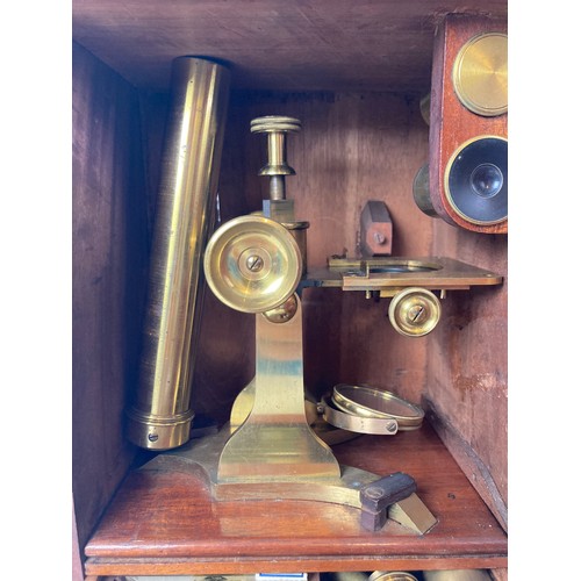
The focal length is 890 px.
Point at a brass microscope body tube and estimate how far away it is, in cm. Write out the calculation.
Position in the image: (180, 252)
Endpoints: (156, 447), (201, 61)
Size in the image = √((201 − 156)² + (447 − 61)²) = 389 px
Real size ≈ 20.0 cm
Distance = focal length × real size / size in the image = 890 × 20.0 / 389 = 45.8 cm
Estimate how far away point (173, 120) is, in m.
0.454
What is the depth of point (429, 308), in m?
0.425
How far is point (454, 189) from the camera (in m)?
0.410
